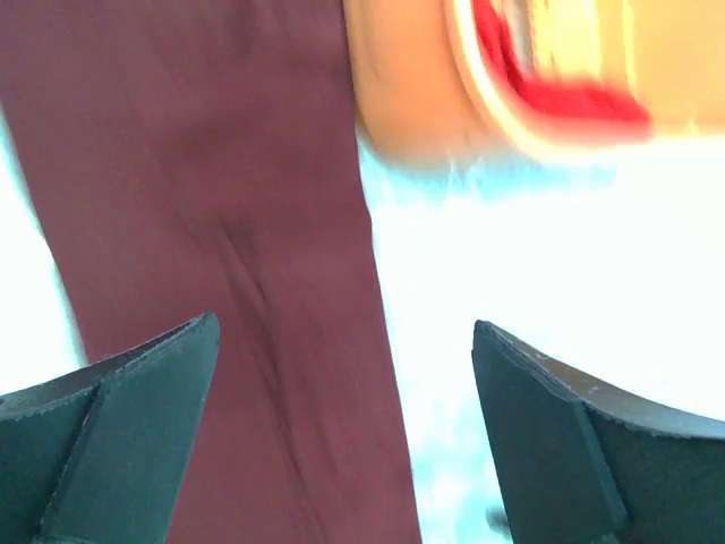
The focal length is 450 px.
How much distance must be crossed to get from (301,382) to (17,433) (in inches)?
12.44

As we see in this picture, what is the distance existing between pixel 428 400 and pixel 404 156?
0.770 feet

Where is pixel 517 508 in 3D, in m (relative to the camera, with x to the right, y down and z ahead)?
(0.037, 0.056, 0.105)

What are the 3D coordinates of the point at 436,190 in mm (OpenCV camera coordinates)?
(76, -84, 443)

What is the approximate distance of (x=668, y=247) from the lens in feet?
2.183

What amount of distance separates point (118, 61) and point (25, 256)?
146 mm

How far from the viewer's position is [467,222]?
1.520 feet

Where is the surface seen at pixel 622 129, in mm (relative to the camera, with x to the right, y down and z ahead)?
(242, -134, 406)

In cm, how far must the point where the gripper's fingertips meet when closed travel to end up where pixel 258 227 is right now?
22.5

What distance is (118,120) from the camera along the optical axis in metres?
0.305

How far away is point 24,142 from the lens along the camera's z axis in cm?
27.9

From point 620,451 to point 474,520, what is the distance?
0.476 metres

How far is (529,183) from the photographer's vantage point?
0.511m

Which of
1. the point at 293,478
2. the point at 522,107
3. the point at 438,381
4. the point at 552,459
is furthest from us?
the point at 438,381

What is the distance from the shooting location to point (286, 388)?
365 millimetres

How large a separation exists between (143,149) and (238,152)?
68 millimetres

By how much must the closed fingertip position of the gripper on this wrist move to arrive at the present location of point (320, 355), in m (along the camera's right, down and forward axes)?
(-0.029, 0.051, 0.232)

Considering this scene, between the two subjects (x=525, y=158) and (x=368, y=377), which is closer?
(x=525, y=158)

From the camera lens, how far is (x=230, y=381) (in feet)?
1.125

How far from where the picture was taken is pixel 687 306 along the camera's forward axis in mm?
652

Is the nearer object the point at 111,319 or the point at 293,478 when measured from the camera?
the point at 111,319

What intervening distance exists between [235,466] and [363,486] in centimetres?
12.3

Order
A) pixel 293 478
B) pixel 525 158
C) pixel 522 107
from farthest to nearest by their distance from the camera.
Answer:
pixel 522 107
pixel 293 478
pixel 525 158

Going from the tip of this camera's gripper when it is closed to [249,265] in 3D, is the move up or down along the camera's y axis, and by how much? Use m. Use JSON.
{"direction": "up", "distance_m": 0.025}

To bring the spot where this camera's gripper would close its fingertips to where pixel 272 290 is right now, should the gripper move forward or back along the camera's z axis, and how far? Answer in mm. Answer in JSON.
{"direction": "forward", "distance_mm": 210}

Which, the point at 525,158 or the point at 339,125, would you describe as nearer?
the point at 525,158

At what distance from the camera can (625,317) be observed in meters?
0.607
